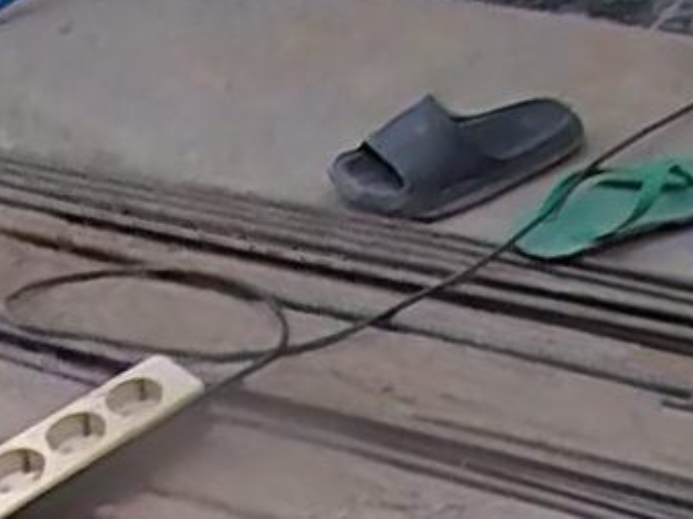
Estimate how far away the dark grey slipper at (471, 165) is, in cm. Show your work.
Opposite edges: (344, 205), (556, 99)
True span across the view ≈ 23.3 cm
Apparent span = √((556 − 344)² + (205 − 99)²) = 237 px
Focal length ≈ 1230 px
Depth = focal length × true span / apparent span = 1230 × 23.3 / 237 = 120.9 cm
